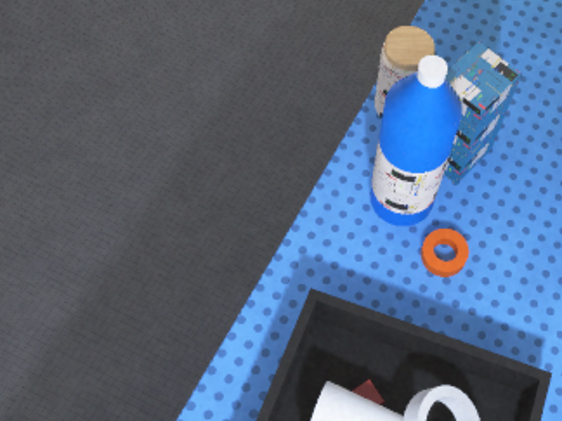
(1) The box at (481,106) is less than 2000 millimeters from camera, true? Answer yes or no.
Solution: yes
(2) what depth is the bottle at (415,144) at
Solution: approximately 906 millimeters
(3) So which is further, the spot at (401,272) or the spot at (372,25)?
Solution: the spot at (372,25)
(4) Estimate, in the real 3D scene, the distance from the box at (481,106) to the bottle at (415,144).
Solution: approximately 115 millimeters
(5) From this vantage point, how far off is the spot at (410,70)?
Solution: approximately 1046 millimeters
